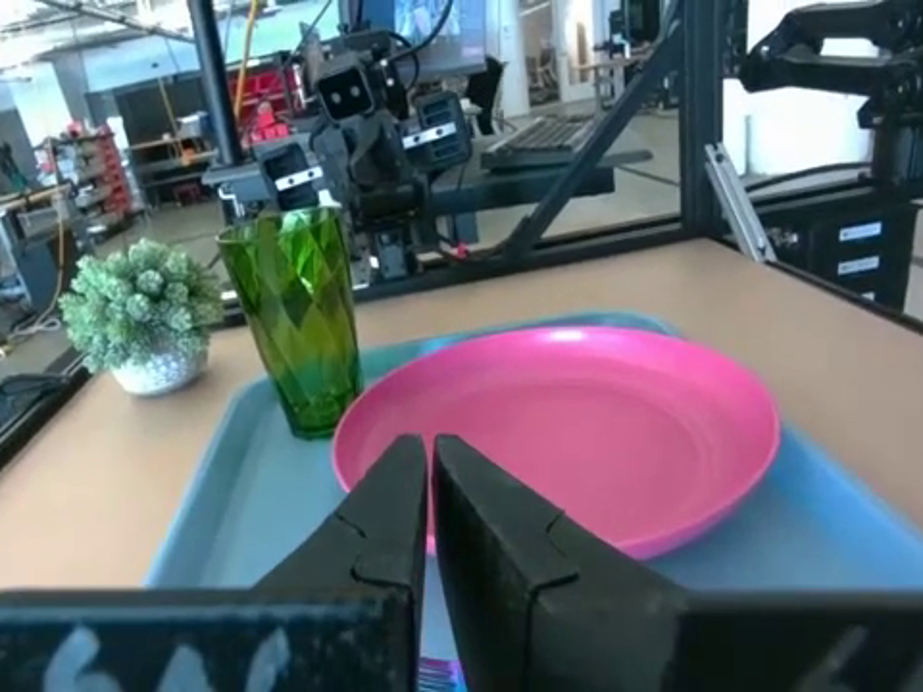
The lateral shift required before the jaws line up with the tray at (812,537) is 7.6 in right.
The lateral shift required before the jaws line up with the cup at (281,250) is 2.9 in left.
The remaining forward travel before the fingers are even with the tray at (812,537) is 5.6 in.
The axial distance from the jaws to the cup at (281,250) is 13.0 in.
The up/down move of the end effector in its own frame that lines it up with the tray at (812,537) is 4.8 in down.
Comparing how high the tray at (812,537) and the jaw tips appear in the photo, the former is lower.
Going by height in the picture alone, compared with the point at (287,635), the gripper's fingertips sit higher.
